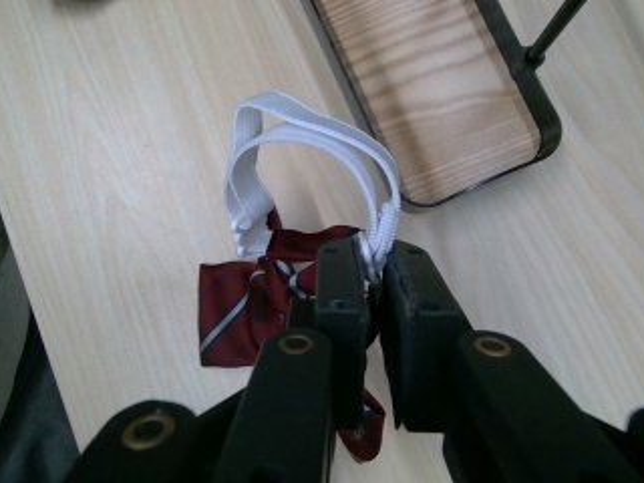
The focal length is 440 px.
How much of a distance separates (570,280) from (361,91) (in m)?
0.171

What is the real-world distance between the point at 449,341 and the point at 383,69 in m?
0.228

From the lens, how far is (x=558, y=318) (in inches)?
10.24

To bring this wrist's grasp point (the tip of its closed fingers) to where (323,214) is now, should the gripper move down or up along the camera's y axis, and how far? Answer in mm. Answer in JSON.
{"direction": "up", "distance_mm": 23}

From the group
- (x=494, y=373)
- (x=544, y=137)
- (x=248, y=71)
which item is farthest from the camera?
(x=248, y=71)

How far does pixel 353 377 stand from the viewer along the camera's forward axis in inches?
2.99

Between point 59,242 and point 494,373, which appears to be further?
point 59,242

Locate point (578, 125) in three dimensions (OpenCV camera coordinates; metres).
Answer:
(0.160, -0.072, 0.270)

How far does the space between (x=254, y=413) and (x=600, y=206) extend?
279 mm

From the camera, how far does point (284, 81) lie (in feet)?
0.908

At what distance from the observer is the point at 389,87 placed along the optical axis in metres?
0.265

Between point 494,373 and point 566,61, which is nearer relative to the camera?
point 494,373

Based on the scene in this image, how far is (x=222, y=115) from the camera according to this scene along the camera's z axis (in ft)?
0.907

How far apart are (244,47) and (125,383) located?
221 millimetres

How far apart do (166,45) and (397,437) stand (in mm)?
283

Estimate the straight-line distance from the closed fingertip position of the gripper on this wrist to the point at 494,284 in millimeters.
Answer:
179

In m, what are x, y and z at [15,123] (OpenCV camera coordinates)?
(-0.197, -0.076, 0.280)

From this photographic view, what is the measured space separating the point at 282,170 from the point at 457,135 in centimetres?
10.8

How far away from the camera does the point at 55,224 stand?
10.76 inches

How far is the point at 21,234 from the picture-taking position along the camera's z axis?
27.3 cm

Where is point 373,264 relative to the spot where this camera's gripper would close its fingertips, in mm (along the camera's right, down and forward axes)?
(2, -1, -12)

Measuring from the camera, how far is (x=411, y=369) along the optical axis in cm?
7.5

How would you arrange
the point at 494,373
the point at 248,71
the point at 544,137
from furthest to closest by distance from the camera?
the point at 248,71 → the point at 544,137 → the point at 494,373

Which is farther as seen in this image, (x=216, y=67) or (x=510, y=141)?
(x=216, y=67)

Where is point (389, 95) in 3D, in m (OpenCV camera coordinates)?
(0.041, -0.088, 0.264)

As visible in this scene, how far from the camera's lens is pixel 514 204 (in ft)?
0.875

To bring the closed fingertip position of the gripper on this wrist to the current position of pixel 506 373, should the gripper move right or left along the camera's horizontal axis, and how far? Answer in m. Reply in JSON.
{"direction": "right", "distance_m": 0.017}
